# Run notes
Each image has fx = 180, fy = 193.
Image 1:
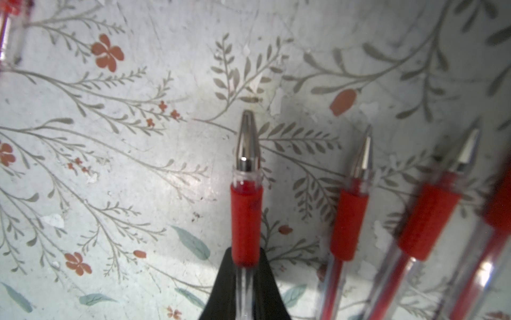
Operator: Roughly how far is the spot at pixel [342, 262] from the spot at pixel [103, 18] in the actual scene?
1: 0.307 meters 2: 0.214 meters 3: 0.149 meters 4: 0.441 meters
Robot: 3: 0.149 meters
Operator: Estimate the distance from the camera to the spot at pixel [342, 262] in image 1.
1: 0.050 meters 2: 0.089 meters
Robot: 2: 0.089 meters
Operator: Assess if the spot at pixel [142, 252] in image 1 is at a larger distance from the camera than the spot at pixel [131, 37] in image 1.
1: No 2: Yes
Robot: 2: Yes
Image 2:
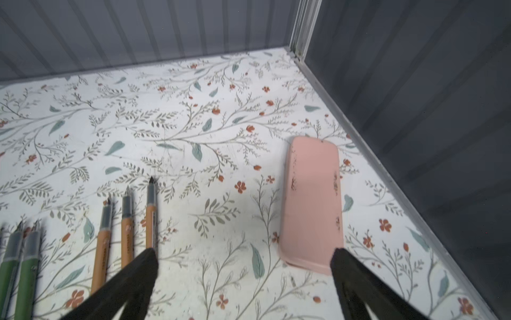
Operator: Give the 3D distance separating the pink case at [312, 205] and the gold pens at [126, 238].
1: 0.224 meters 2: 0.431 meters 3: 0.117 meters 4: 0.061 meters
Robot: 1: 0.224 meters
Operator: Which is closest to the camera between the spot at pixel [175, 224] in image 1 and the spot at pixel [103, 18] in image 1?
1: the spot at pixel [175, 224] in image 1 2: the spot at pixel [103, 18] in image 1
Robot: 2: the spot at pixel [103, 18] in image 1
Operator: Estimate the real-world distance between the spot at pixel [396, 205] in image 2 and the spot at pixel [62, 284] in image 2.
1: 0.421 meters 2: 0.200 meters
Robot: 1: 0.421 meters
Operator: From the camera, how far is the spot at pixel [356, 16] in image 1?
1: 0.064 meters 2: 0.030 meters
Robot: 1: 0.064 meters
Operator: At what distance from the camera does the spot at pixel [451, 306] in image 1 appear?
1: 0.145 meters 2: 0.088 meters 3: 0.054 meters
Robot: 2: 0.088 meters
